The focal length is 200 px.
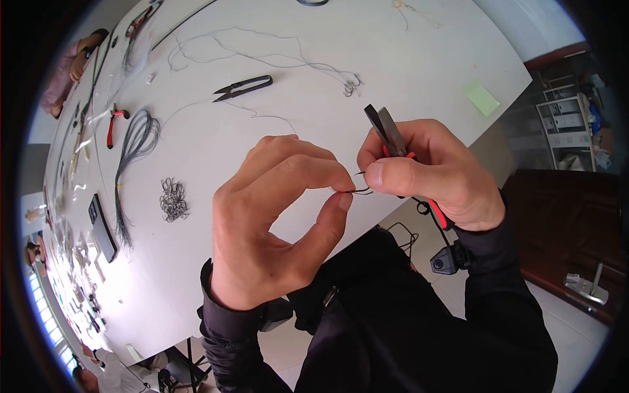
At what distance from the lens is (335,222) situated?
120 millimetres

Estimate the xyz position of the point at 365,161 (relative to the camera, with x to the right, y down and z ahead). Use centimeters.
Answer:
(2.6, -3.1, 13.2)

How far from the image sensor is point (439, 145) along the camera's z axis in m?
0.118

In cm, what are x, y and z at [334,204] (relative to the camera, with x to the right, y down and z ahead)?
(0.4, -0.2, 12.4)

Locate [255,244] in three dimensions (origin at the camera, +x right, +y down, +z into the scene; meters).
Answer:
(-0.037, 0.019, 0.097)

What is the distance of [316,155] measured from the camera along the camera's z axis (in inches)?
4.55

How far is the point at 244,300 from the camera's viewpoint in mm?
117

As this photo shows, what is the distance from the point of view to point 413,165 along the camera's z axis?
0.101 metres

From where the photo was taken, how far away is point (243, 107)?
0.821 feet

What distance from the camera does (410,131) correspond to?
0.125 metres

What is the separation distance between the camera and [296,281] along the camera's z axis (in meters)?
0.117

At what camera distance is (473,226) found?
0.475 feet
